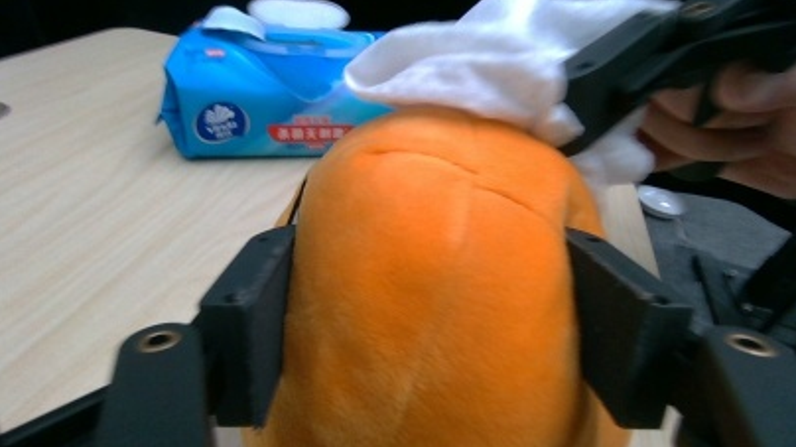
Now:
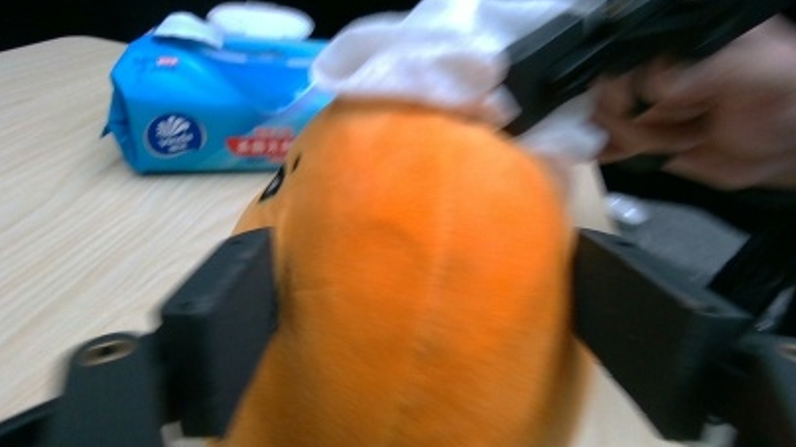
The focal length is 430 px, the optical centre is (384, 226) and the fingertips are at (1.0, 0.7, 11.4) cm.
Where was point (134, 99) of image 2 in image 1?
[186, 89]
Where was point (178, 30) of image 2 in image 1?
[223, 24]
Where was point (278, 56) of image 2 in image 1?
[317, 46]
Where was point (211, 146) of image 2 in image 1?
[254, 133]
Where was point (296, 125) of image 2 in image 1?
[334, 113]
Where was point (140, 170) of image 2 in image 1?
[189, 155]
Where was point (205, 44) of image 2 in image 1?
[249, 36]
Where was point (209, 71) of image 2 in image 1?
[253, 62]
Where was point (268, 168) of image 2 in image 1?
[306, 154]
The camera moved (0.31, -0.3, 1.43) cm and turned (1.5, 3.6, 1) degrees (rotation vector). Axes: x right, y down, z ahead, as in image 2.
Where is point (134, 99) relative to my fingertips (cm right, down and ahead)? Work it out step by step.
Same point in image 1: (186, 89)
Lens distortion: small
With the camera's turn undone = (186, 89) rotated by (-1.5, -3.6, -1) degrees = (152, 101)
Disparity in x = 152 - 134 = 18 px
Pixels from centre = 152 - 384 = -232 px
Depth = (focal length * move right - pixels from centre * move ahead) / disparity = (430 * 0.31 - (-232) * 1.43) / 18 = (133.3 - (-331.76)) / 18 = 465.06 / 18 = 25.8 cm
Right of the camera = (x - centre x) * depth / focal length = (134 - 384) * 25.8 / 430 = -15.0 cm
Down from the camera = (y - centre y) * depth / focal length = (99 - 226) * 25.8 / 430 = -7.6 cm
From the fingertips = (right, down, depth) - fingertips = (-15.0, -7.6, 25.8) - (1.0, 0.7, 11.4) = (-16.0, -8.3, 14.4) cm
Between the fingers? no
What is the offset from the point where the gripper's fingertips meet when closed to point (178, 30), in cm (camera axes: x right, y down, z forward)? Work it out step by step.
Same point in image 1: (223, 24)
Lens distortion: small, but the point shifts too little to triangulate reliably
Estimated depth ~ 28.8 cm
Right of the camera ~ -14.0 cm
Down from the camera ~ -13.3 cm
From the fingertips = (right, down, depth) - fingertips = (-14.0, -13.3, 28.8) - (1.0, 0.7, 11.4) = (-15.0, -14.0, 17.4) cm
Between the fingers? no
